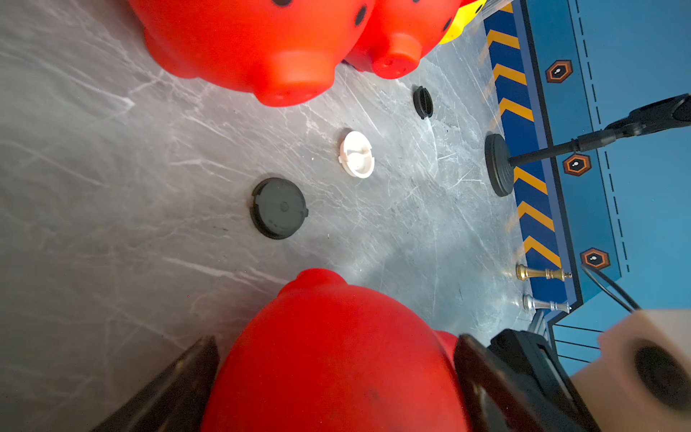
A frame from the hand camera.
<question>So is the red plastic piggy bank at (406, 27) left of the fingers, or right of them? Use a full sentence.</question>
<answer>The red plastic piggy bank at (406, 27) is positioned to the gripper's right.</answer>
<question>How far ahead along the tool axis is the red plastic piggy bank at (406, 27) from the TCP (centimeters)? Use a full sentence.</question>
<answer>Counting only the direction the gripper points, the red plastic piggy bank at (406, 27) is ahead of the jaw tips by 11.5 centimeters.</answer>
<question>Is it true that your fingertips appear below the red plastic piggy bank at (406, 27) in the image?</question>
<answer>Yes.</answer>
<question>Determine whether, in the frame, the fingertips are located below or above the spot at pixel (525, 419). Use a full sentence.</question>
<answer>The fingertips appear above the spot at pixel (525, 419) in the frame.</answer>
